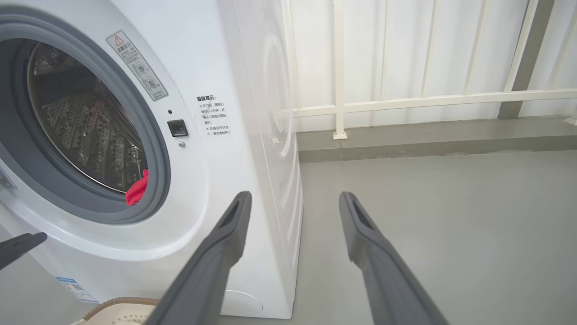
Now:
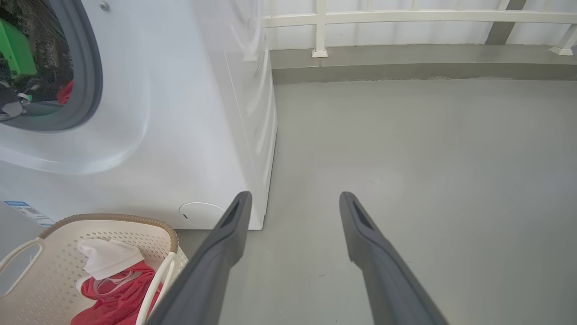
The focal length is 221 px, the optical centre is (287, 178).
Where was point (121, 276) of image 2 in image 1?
out of view
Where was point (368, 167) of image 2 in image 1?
[396, 247]
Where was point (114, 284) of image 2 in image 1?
out of view
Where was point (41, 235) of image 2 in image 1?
[85, 317]
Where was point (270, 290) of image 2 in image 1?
out of view
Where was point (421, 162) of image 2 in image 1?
[452, 243]
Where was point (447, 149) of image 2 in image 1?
[477, 228]
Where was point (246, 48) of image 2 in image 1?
[282, 153]
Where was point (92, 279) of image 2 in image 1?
out of view
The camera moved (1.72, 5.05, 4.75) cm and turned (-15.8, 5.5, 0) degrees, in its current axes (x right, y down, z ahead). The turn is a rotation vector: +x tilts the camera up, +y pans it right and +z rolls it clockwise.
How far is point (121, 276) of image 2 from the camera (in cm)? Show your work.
Same point in image 1: out of view, so can't triangulate
Depth ~ 42.0 cm
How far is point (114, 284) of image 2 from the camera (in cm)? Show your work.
Same point in image 1: out of view, so can't triangulate
Depth ~ 42.1 cm
